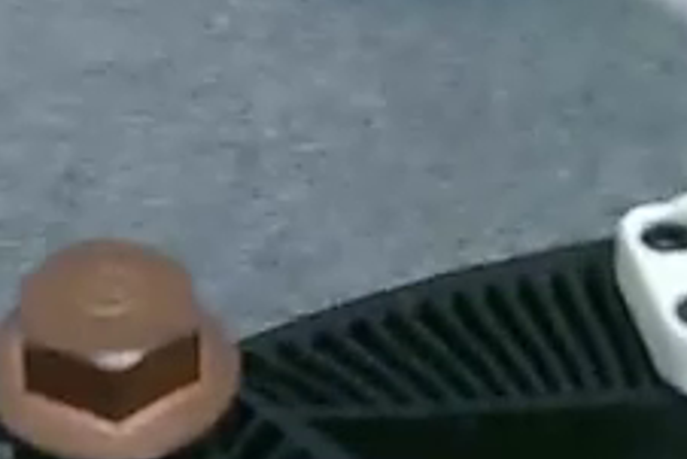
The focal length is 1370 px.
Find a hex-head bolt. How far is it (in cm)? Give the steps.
Pixel: (107, 372)
Opposite edges: (6, 427), (195, 300)
Span in the image = sqrt((195 - 6)**2 + (427 - 300)**2) = 228 px
Real span ~ 1.9 cm
Distance = focal length * real span / span in the image = 1370 * 1.9 / 228 = 11.4 cm
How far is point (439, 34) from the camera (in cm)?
61.9
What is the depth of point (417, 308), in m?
0.15
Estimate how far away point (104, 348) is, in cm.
11.4
